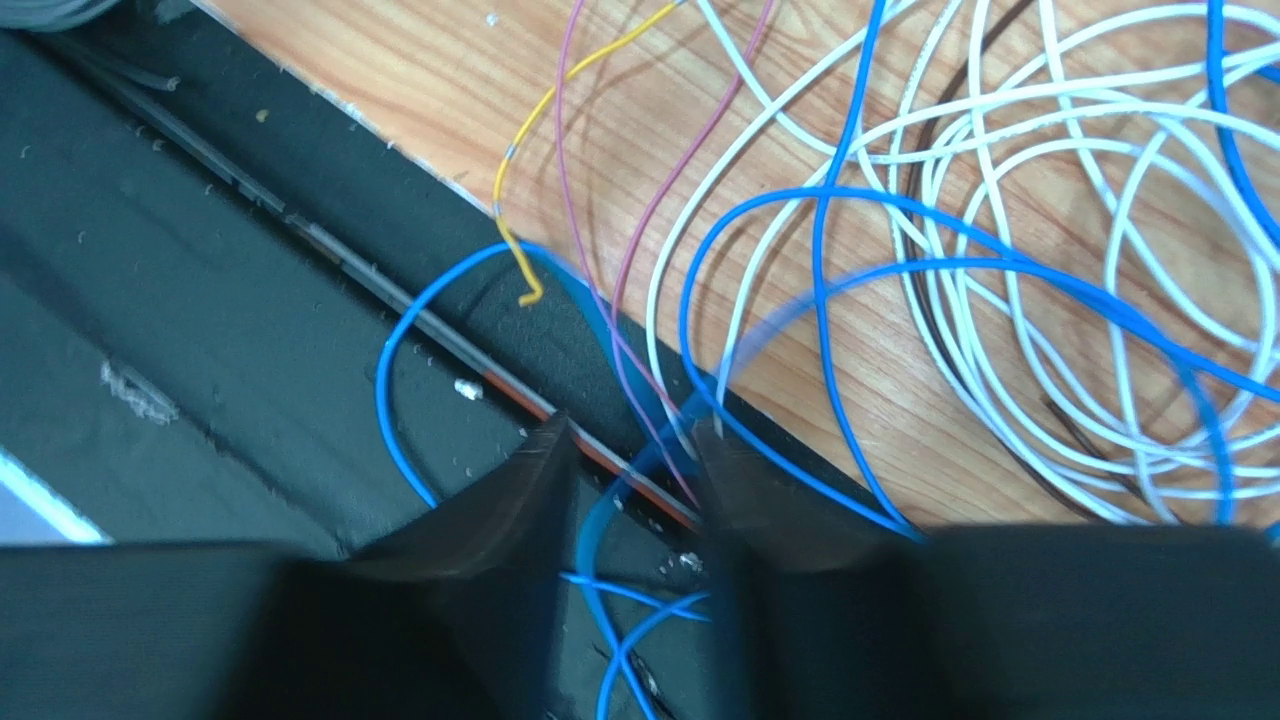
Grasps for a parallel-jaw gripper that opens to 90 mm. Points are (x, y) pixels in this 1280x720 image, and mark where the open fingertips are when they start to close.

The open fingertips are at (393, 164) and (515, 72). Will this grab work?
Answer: No

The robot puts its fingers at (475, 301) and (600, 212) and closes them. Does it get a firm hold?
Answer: Yes

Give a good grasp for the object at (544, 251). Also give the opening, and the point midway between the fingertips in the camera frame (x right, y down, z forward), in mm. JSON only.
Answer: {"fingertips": [[448, 273], [615, 215]], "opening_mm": 47, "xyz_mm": [-25, -27, 156]}

